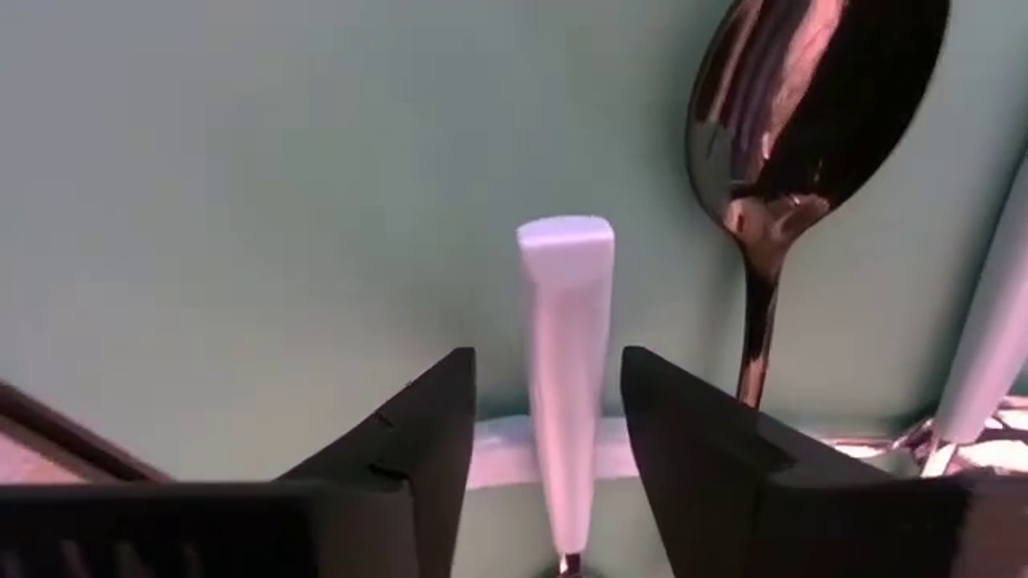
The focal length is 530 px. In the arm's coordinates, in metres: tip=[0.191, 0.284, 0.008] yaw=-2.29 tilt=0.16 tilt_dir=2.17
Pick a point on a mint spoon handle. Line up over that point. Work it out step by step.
Mint spoon handle: at (566, 321)
Going straight down, the gripper lands at: (563, 377)
Offset right in the picture ≈ -0.001 m
Offset up in the picture ≈ 0.019 m
Picture right, in the arm's axes = (cos(yaw), sin(yaw)) = (cos(-2.29), sin(-2.29)) = (-0.659, -0.752)
Picture up, in the arm's axes = (-sin(yaw), cos(yaw)) = (0.752, -0.659)
Move = offset right × picture right + offset up × picture up = -0.001 × (-0.659, -0.752) + 0.019 × (0.752, -0.659) = (0.015, -0.012) m
New position = tip + move = (0.191, 0.284) + (0.015, -0.012) = (0.206, 0.272) m
Distance to move = √(0.015² + (-0.012)²) = 0.019 m
Lined up before the move (within 0.02 m)? 0.019 < 0.02, so yes
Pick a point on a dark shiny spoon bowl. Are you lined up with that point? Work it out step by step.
Dark shiny spoon bowl: at (803, 97)
Going straight down, the gripper lands at: (563, 377)
Offset right in the picture ≈ 0.035 m
Offset up in the picture ≈ 0.056 m
Picture right, in the arm's axes = (cos(yaw), sin(yaw)) = (cos(-2.29), sin(-2.29)) = (-0.659, -0.752)
Picture up, in the arm's axes = (-sin(yaw), cos(yaw)) = (0.752, -0.659)
Move = offset right × picture right + offset up × picture up = 0.035 × (-0.659, -0.752) + 0.056 × (0.752, -0.659) = (0.019, -0.063) m
New position = tip + move = (0.191, 0.284) + (0.019, -0.063) = (0.210, 0.221) m
Distance to move = √(0.019² + (-0.063)²) = 0.066 m
Lined up (within 0.02 m)? 0.066 ≥ 0.02, so no
